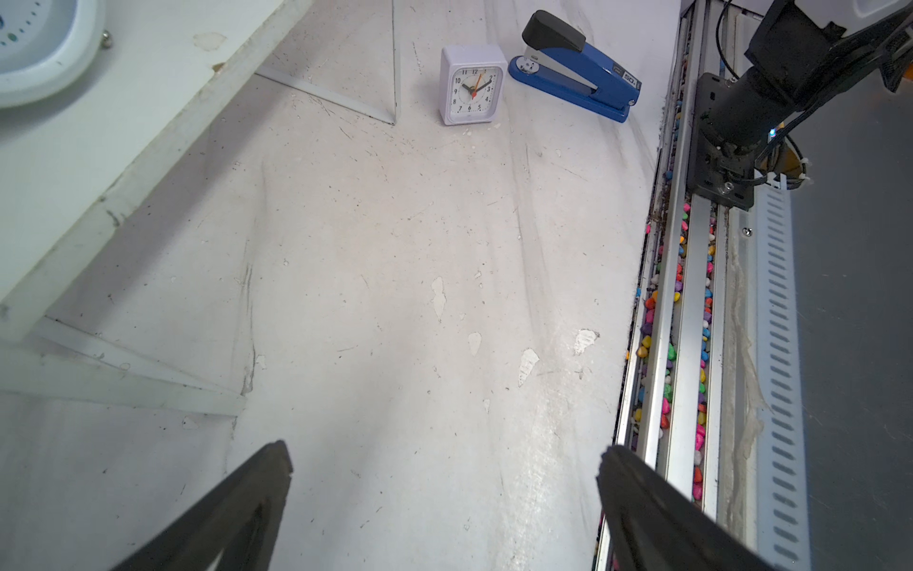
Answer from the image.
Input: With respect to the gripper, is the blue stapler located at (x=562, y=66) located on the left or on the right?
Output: It's right for the blue stapler located at (x=562, y=66).
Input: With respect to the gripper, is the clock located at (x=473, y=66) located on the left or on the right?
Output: It's right for the clock located at (x=473, y=66).
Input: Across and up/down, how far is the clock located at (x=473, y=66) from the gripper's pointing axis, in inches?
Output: Go 0.9in to the right and 4.8in up.
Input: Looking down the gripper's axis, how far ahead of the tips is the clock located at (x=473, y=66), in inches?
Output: 11.5in or so.
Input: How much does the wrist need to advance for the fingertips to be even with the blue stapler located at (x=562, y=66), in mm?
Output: It's 379mm.
